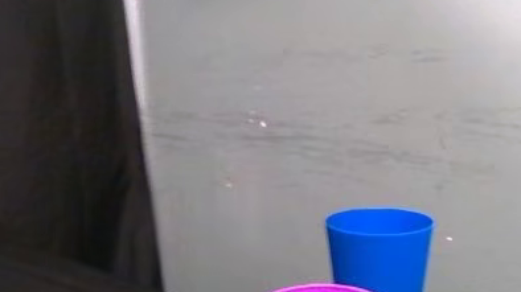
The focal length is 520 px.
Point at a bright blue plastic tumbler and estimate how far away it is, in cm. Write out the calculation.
Position in the image: (378, 243)
Opposite edges: (329, 249), (426, 264)
Size in the image = √((426 - 329)² + (264 - 249)²) = 98 px
True size ≈ 5.4 cm
Depth = focal length × true size / size in the image = 520 × 5.4 / 98 = 28.7 cm
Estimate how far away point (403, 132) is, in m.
0.708
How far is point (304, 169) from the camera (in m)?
0.827
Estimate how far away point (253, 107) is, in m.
0.873
